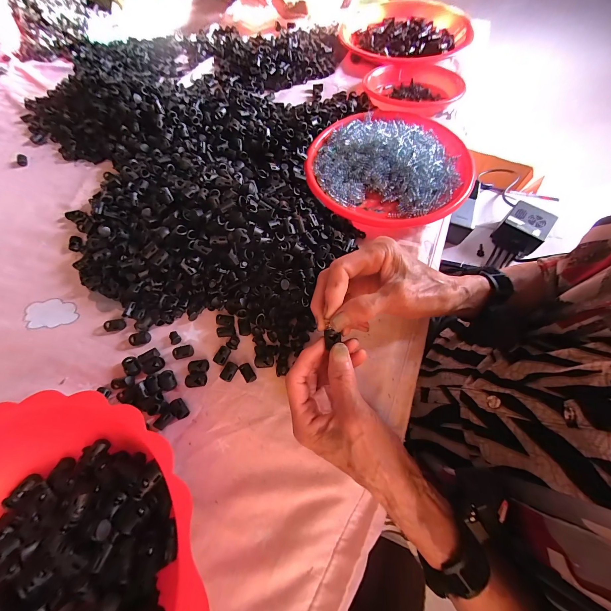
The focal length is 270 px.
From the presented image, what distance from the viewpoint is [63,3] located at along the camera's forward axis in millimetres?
644

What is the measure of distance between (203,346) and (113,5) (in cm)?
94.7

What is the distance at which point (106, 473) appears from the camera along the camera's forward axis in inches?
8.94

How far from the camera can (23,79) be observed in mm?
567

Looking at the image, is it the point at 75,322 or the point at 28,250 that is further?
the point at 28,250

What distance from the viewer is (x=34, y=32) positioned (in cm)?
60.2

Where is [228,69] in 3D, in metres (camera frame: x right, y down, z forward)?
(-0.154, -0.475, 0.534)

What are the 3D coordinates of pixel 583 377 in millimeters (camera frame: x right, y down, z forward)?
(227, 59, 217)

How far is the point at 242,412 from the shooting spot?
0.268 meters

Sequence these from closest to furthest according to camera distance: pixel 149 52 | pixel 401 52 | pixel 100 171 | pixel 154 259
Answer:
pixel 154 259 → pixel 100 171 → pixel 401 52 → pixel 149 52

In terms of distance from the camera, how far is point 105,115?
41.6 centimetres

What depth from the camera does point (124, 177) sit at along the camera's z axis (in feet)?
1.157

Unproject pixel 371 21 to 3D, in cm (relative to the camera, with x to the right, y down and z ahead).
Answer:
(14.5, -62.8, 58.7)

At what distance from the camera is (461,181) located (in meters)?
0.357

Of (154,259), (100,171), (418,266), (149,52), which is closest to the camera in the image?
(418,266)

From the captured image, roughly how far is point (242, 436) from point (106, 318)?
0.711ft

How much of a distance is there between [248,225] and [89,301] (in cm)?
22.2

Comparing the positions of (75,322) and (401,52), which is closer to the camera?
(75,322)

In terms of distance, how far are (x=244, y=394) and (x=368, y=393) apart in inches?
4.94

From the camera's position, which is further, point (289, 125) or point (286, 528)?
point (289, 125)

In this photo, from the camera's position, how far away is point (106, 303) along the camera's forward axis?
327 millimetres

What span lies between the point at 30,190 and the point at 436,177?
0.622m

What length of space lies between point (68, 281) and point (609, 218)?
0.623 meters
